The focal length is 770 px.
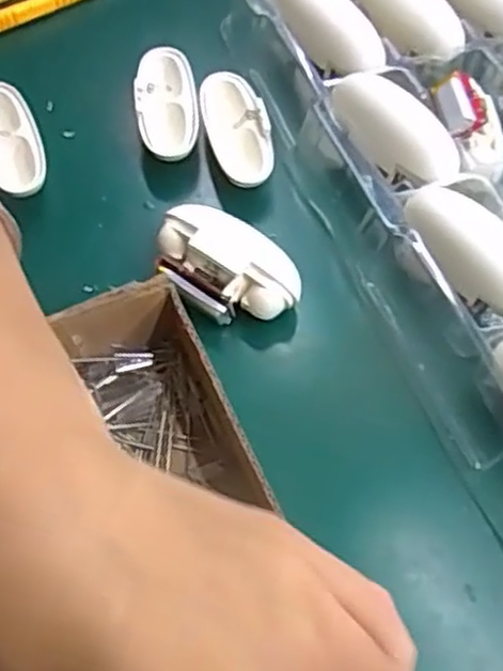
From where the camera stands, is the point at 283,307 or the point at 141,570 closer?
the point at 141,570

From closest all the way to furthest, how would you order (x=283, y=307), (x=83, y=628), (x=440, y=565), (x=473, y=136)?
(x=83, y=628) → (x=283, y=307) → (x=473, y=136) → (x=440, y=565)

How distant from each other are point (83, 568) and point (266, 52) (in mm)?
305

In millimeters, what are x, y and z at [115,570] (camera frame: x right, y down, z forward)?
(-30, 52, 167)

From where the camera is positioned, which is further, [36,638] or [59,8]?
[59,8]

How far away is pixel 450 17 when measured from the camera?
14.57 inches

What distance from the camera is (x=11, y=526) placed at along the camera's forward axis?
16.9cm

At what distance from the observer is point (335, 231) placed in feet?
1.124

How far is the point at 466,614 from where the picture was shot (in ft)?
1.264

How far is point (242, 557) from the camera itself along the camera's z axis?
0.595 feet

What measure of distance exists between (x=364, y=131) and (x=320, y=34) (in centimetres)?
6.0

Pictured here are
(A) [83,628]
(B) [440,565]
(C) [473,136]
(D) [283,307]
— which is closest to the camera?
(A) [83,628]

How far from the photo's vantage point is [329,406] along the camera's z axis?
0.422m

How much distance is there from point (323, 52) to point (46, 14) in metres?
0.158

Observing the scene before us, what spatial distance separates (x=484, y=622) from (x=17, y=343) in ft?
0.947

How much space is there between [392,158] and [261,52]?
10.9cm

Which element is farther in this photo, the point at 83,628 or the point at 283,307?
the point at 283,307

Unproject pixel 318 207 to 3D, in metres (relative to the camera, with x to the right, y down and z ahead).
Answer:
(0.030, -0.057, 0.347)

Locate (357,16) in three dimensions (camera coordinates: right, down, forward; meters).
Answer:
(0.049, -0.147, 0.359)

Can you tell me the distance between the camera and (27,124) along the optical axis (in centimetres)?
35.3

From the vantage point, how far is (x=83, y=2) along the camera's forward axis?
1.387 ft

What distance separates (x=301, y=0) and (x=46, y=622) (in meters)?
0.307

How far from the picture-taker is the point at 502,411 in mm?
299
